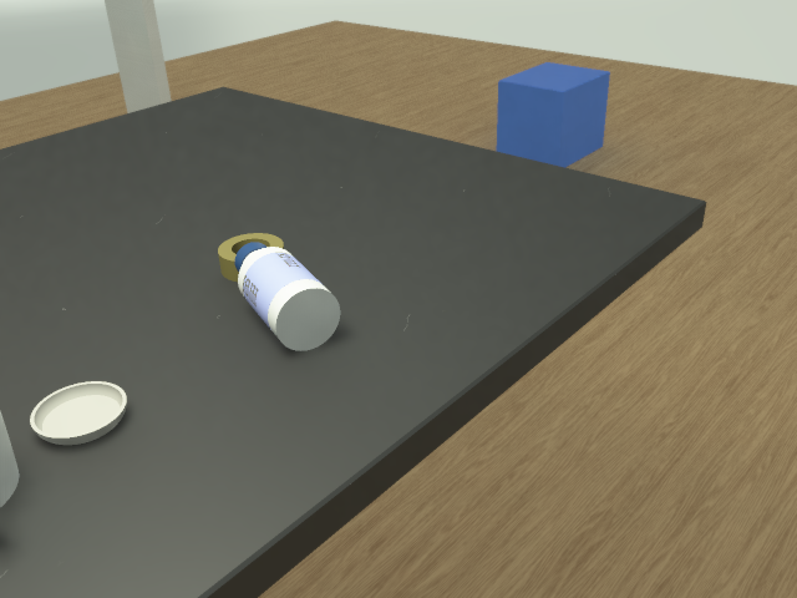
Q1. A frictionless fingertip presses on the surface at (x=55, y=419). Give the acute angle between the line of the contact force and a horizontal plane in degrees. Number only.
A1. 90

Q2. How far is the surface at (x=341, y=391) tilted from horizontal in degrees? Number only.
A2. 0

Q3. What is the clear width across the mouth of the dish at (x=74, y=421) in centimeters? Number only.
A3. 5

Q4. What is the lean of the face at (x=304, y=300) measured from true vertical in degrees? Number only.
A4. 0

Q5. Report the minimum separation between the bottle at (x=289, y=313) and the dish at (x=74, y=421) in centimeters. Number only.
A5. 10

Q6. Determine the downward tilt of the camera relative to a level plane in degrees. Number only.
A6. 30

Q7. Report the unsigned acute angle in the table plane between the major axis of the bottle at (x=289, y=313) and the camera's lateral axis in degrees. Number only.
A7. 60

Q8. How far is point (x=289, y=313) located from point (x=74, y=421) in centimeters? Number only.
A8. 15

